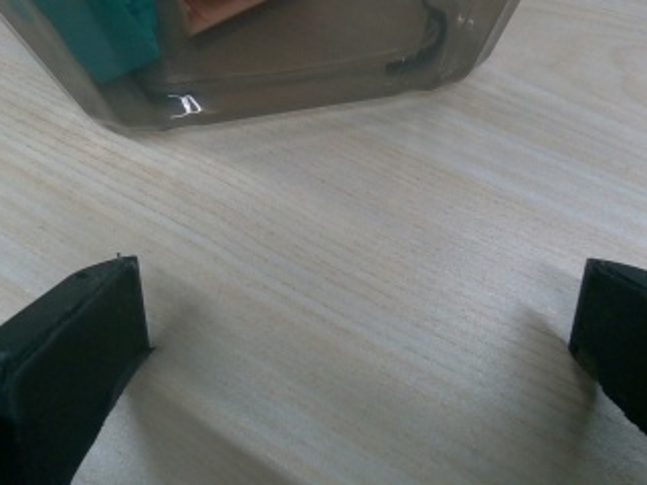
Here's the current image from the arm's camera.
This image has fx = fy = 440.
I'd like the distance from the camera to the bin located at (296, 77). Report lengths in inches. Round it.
Its depth is about 5 in.

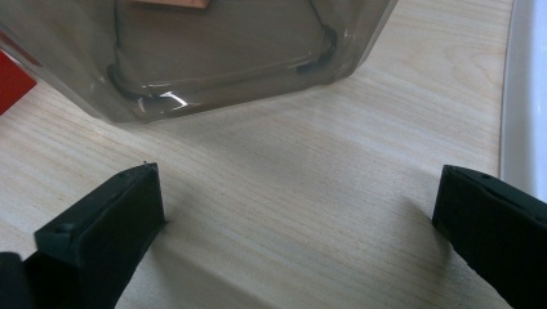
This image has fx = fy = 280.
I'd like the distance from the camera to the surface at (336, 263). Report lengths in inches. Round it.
Its depth is about 4 in.

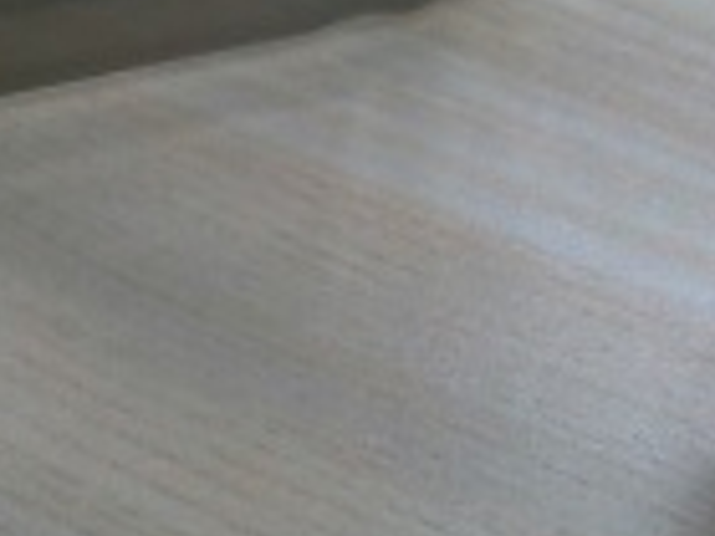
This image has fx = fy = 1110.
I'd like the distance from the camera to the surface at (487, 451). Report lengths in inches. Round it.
Its depth is about 4 in.

